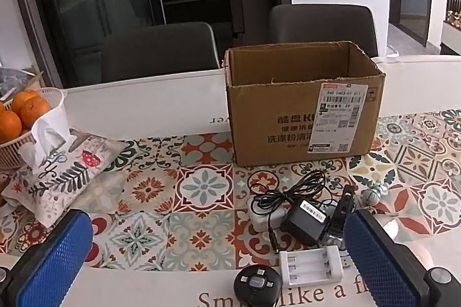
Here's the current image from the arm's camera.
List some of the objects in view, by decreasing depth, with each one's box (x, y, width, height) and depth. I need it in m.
- black chair: [269, 3, 109, 55], 0.954 m
- black chair: [101, 22, 119, 61], 0.888 m
- orange fruit: [10, 89, 29, 26], 0.595 m
- orange fruit: [20, 96, 31, 32], 0.566 m
- brown cardboard box: [225, 42, 160, 124], 0.432 m
- black power adapter: [281, 199, 47, 47], 0.362 m
- white battery charger: [280, 246, 63, 41], 0.336 m

